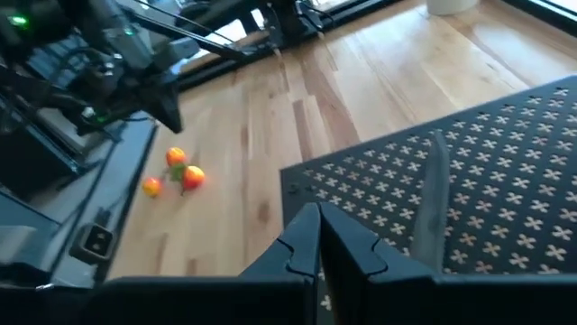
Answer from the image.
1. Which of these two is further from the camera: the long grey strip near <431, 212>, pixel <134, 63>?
pixel <134, 63>
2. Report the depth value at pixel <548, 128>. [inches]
6.9 in
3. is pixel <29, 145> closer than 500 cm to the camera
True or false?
true
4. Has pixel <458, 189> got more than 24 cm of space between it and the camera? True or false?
false
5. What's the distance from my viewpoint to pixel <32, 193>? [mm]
2499 mm
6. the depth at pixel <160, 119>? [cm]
40.6 cm
